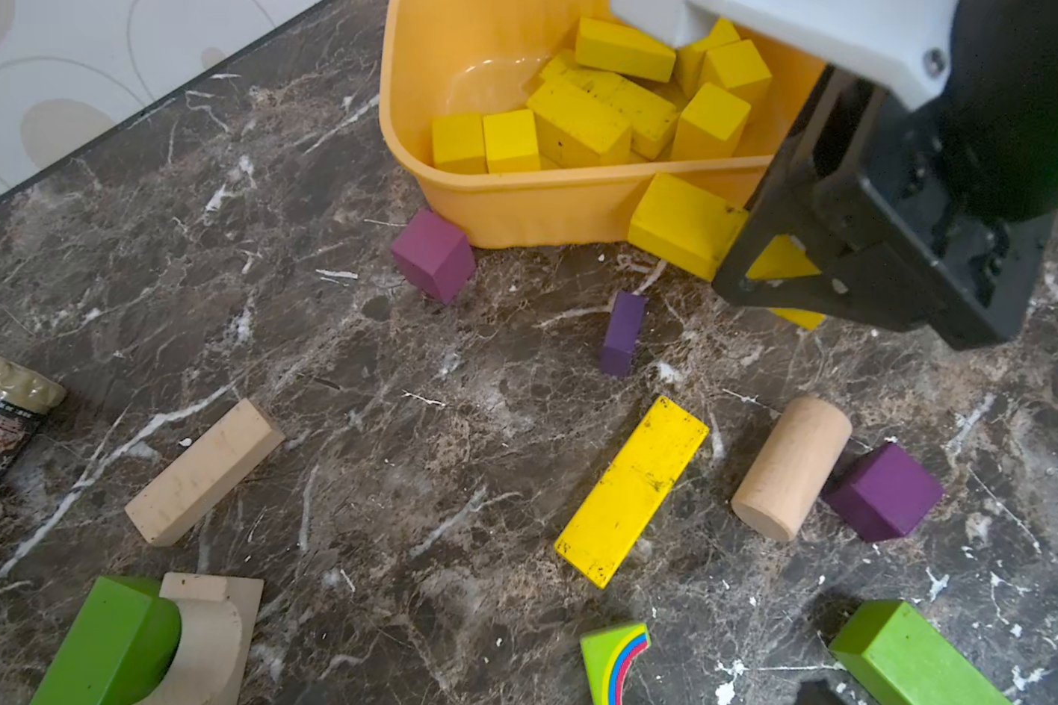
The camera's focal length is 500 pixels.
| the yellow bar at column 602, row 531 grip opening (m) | 0.030 |
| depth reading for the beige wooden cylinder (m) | 0.222 |
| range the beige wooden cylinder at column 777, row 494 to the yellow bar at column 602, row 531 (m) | 0.079 |
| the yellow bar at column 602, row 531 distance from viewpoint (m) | 0.235 |
